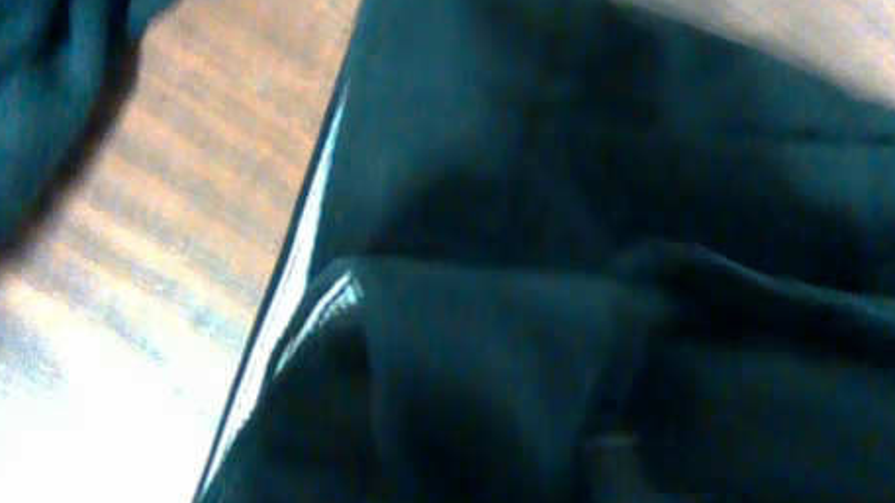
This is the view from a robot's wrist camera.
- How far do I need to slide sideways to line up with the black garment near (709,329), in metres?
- right 0.053 m
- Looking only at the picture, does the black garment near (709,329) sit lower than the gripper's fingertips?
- nope
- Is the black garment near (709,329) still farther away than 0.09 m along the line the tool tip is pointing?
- nope
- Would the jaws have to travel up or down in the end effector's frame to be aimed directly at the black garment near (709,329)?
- down
